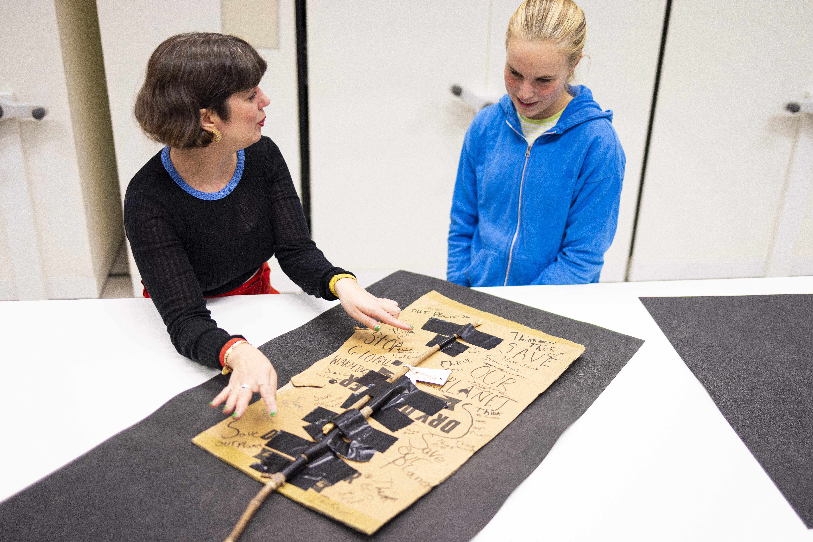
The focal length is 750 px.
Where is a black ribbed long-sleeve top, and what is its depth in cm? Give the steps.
Pixel: (217, 242)
Opposite edges: (144, 279), (298, 200)
Size in the image = √((298 − 144)² + (279 − 200)²) = 173 px
Real size ≈ 36.2 cm
Distance = focal length × real size ÷ size in the image = 750 × 36.2 ÷ 173 = 156.9 cm
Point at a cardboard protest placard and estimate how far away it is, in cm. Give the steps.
Pixel: (407, 425)
Opposite edges: (245, 470), (576, 344)
Size in the image = √((576 − 245)² + (470 − 344)²) = 354 px
Real size ≈ 59.7 cm
Distance = focal length × real size ÷ size in the image = 750 × 59.7 ÷ 354 = 126.5 cm
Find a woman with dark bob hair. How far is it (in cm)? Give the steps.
Pixel: (222, 208)
Opposite edges: (180, 36), (271, 413)
Size in the image = √((271 − 180)² + (413 − 36)²) = 388 px
Real size ≈ 77.0 cm
Distance = focal length × real size ÷ size in the image = 750 × 77.0 ÷ 388 = 148.8 cm
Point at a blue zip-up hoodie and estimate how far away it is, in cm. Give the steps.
Pixel: (535, 197)
Opposite edges: (475, 285), (598, 106)
Size in the image = √((598 − 475)² + (285 − 106)²) = 217 px
Real size ≈ 53.6 cm
Distance = focal length × real size ÷ size in the image = 750 × 53.6 ÷ 217 = 185.3 cm
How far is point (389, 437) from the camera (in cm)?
120.5
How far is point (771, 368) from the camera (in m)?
1.42
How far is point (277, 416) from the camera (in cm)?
124.2
